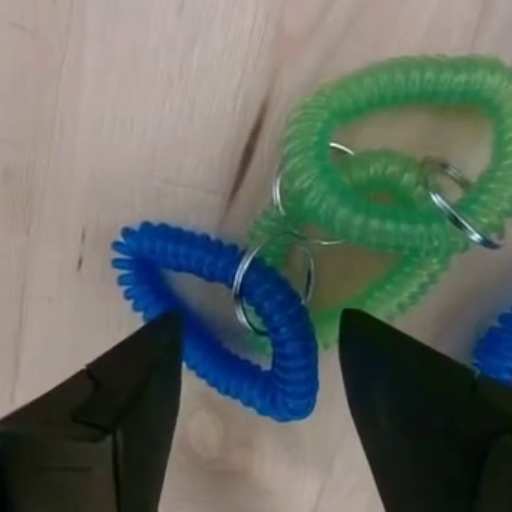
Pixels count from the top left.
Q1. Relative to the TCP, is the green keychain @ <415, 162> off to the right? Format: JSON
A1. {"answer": true}

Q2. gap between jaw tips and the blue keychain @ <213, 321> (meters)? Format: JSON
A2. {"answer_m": 0.015}

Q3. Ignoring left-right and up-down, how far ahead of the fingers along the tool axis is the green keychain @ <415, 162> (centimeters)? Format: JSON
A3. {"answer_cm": 1.0}

